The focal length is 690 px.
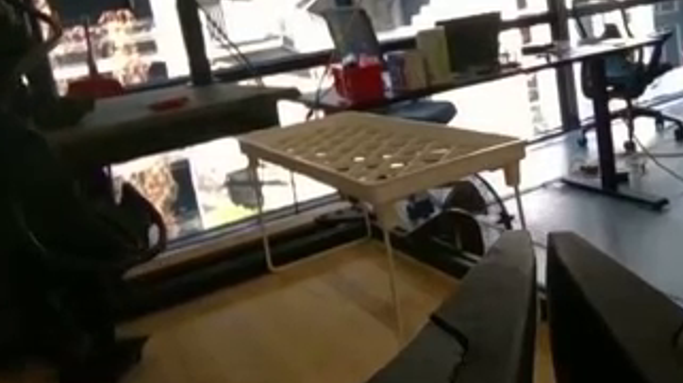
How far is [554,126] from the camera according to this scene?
4034 millimetres

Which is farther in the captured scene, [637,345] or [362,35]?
[362,35]

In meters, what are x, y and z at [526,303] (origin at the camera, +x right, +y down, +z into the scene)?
(0.021, 0.013, 0.078)

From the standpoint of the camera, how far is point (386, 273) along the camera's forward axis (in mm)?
728

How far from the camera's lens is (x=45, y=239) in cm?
51.8

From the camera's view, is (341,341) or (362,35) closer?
(341,341)

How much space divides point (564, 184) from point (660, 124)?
3.405 ft

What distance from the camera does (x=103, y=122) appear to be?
4.152 ft

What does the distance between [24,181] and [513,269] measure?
446 mm

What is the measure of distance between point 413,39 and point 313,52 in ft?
2.727

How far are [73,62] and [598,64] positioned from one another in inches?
93.16

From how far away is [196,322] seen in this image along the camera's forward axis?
71.4cm

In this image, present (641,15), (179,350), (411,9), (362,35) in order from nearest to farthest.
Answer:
(179,350) < (362,35) < (411,9) < (641,15)

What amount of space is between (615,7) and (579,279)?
4.596 meters

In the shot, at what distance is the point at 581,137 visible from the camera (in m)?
4.068

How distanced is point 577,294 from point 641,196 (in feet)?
11.288

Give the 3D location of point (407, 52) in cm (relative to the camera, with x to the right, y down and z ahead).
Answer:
(26.1, -53.9, 264.9)

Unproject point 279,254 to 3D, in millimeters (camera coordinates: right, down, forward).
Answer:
(-64, 70, 817)

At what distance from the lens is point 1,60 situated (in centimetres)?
50.6

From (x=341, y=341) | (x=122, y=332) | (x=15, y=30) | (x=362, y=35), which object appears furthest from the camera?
(x=362, y=35)

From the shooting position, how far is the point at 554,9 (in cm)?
406.0

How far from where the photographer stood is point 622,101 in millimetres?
4049

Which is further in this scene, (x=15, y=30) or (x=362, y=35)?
(x=362, y=35)
